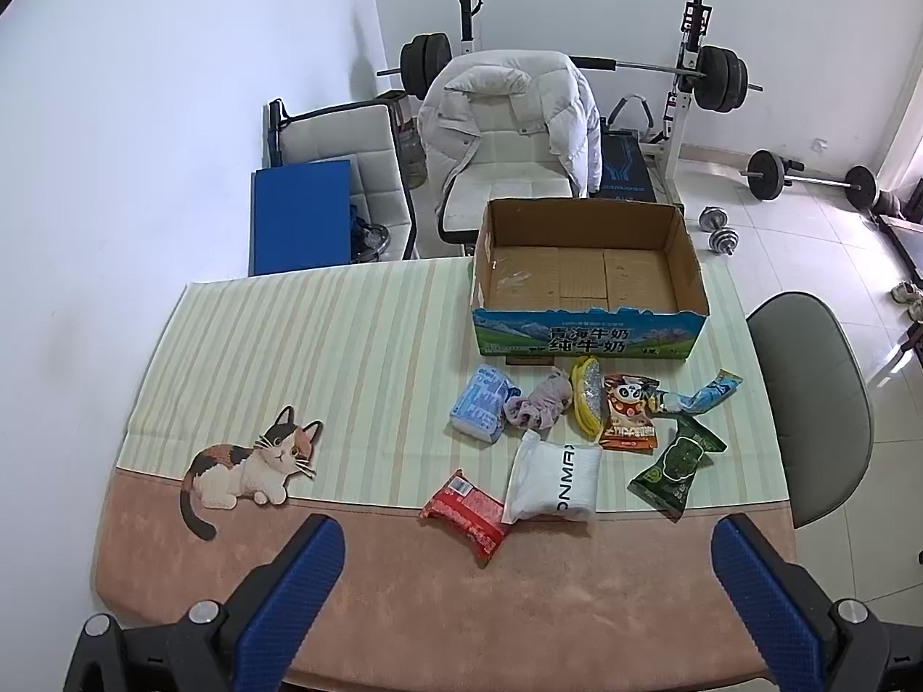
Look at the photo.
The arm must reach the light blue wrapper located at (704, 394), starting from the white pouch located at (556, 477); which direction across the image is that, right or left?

right

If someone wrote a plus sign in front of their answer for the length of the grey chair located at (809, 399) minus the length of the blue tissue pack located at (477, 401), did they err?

no

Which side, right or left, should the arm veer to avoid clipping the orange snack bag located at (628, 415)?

left

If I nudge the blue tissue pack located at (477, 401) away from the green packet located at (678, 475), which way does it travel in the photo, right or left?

left

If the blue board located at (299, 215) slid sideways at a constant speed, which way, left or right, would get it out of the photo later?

right

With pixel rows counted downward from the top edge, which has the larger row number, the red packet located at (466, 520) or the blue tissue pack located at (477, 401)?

the red packet

